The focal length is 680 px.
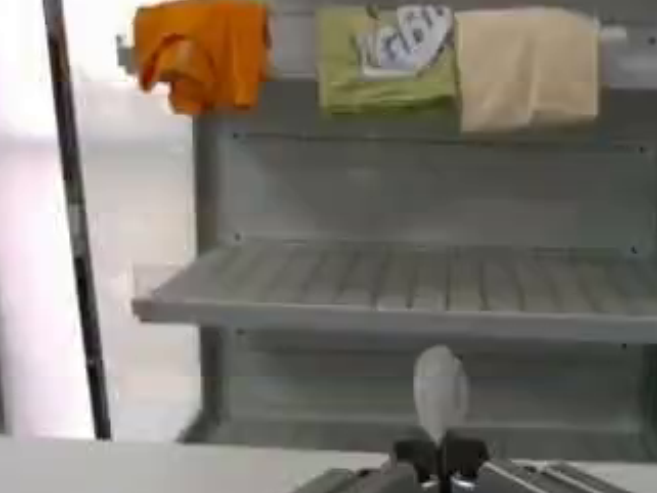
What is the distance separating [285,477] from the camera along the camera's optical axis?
1.490 ft

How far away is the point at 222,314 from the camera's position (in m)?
1.05

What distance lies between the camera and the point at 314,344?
1426mm

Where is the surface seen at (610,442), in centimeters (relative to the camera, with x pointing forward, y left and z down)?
(130.1, -57.9, 40.2)

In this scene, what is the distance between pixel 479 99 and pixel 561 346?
625mm

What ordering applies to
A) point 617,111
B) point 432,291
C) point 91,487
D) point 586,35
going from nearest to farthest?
point 91,487
point 586,35
point 432,291
point 617,111

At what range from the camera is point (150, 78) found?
1010 millimetres

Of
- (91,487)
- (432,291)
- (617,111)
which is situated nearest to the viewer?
(91,487)

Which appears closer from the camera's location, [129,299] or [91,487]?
[91,487]

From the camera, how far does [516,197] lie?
1306 mm

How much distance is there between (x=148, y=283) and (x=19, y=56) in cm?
84.8

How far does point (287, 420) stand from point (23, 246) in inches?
33.31

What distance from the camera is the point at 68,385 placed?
1865 mm

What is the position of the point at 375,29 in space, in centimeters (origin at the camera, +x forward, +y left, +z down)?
(94.7, -6.7, -29.2)

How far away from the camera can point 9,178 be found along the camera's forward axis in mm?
1780

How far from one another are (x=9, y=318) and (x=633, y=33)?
5.362 ft

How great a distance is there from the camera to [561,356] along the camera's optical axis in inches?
51.93

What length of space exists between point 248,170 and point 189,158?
11.6cm

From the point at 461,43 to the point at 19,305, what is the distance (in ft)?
4.62

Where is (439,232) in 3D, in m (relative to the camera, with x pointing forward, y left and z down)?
(1.351, -0.224, -0.028)

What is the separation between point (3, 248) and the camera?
182.6 cm

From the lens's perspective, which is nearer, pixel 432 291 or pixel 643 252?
pixel 432 291

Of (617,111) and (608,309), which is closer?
(608,309)
